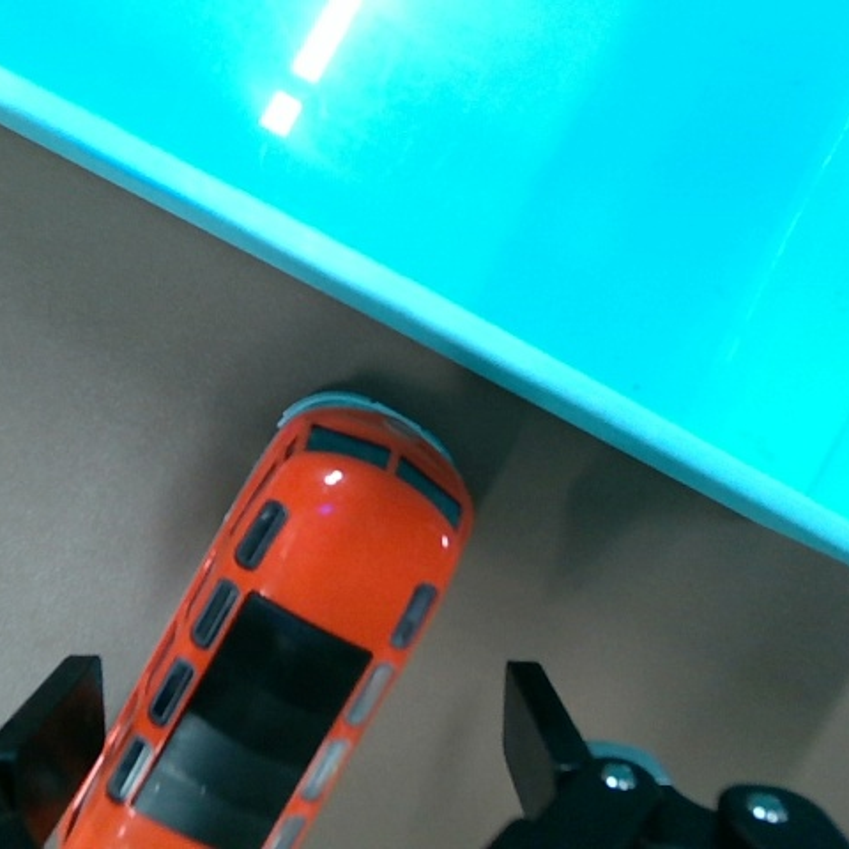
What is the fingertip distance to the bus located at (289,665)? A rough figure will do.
My estimate: 0.03 m.
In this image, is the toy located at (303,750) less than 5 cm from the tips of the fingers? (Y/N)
Y.
